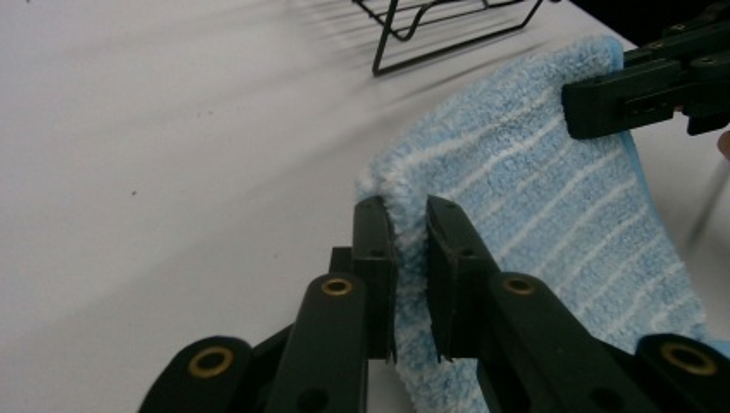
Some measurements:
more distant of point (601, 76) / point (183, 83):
Point (183, 83).
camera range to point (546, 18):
38 cm.
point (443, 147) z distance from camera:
11 cm.
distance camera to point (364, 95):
24 cm.
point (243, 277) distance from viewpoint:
16 cm.
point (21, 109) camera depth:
18 cm.
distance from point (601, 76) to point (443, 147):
8 cm.
